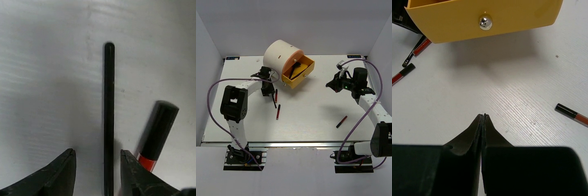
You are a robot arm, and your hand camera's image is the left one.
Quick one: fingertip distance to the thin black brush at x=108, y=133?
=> approx. 1.6 cm
